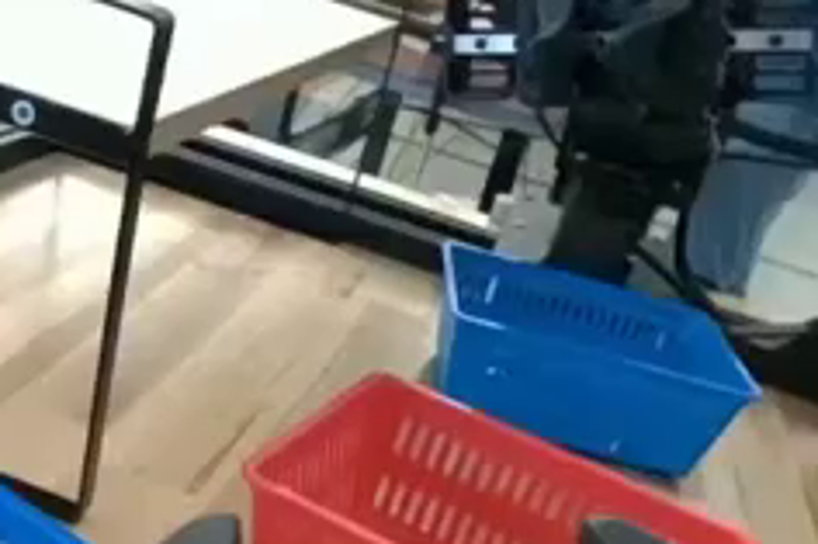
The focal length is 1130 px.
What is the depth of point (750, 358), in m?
0.727
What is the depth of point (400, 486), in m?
0.438
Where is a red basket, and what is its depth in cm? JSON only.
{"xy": [424, 507], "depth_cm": 43.6}
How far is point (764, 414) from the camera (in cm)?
66.9
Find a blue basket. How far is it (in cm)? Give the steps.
Pixel: (601, 365)
Endpoints: (442, 327), (740, 408)
Size in the image = √((740 − 442)² + (408 − 327)²) = 309 px
Actual size ≈ 14.6 cm
Distance from the camera = focal length × actual size / size in the image = 1130 × 14.6 / 309 = 53.4 cm
